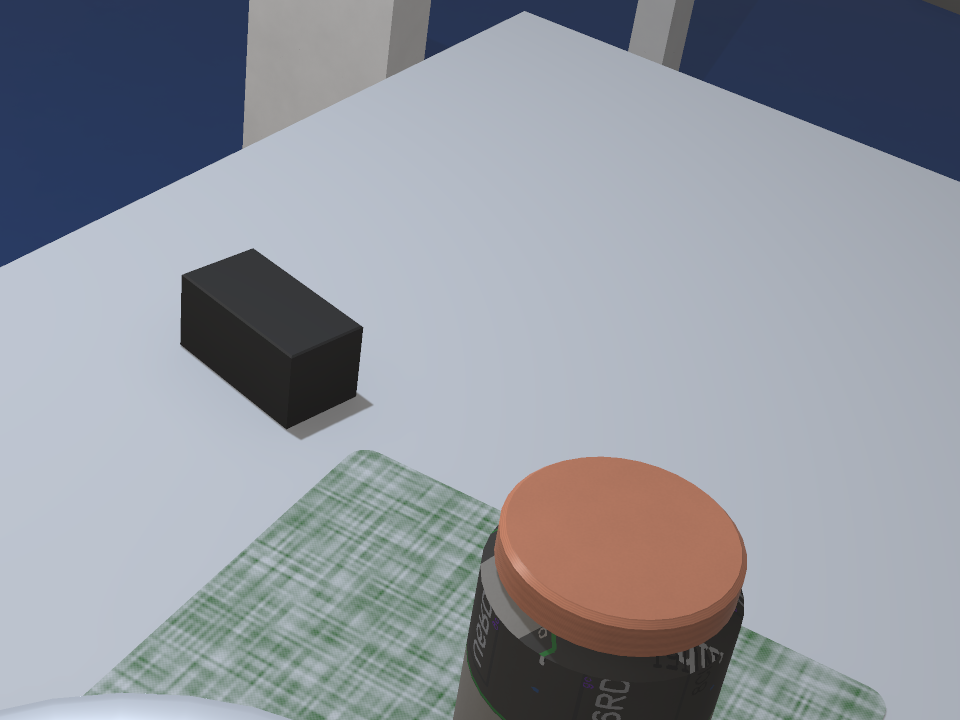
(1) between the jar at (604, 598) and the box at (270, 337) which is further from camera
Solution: box
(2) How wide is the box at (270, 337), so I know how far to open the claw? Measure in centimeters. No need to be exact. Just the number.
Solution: 5
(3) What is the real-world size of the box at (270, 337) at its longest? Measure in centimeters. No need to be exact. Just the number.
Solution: 9
